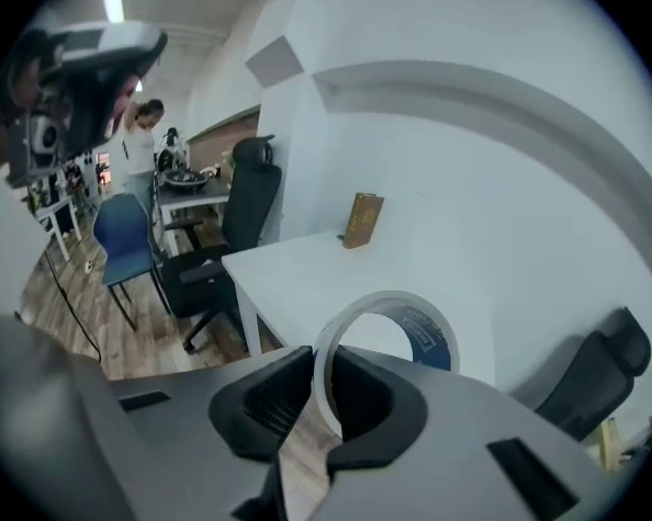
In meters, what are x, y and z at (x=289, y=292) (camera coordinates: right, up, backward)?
(-0.096, -0.083, -0.423)

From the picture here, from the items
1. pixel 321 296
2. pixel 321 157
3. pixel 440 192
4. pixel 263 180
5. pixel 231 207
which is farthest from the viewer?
pixel 231 207

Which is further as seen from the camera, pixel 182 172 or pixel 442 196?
pixel 182 172

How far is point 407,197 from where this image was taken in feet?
1.949

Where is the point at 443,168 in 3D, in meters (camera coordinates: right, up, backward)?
(0.415, 0.327, -0.469)

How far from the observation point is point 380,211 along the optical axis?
0.682 m

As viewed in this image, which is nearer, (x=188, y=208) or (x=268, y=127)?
(x=268, y=127)

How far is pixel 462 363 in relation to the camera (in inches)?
12.72

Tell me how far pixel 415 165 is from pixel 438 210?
190 millimetres

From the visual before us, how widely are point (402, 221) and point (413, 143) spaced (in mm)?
308

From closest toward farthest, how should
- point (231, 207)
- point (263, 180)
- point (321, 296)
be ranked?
point (321, 296) → point (263, 180) → point (231, 207)

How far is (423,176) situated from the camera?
52.7cm

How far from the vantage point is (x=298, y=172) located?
759 mm

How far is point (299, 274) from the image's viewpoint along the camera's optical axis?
48.7cm

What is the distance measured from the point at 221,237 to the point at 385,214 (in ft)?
6.526

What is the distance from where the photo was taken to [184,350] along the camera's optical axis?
0.787 metres

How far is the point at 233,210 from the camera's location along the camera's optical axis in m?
0.868

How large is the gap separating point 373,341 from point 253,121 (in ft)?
5.738

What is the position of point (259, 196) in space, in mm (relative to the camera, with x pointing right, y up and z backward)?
(-306, 295, -709)

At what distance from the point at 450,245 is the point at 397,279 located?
24.1cm

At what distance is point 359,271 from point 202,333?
1.098 m

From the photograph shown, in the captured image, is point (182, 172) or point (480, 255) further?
point (182, 172)

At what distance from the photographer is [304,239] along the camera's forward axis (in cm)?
66.9
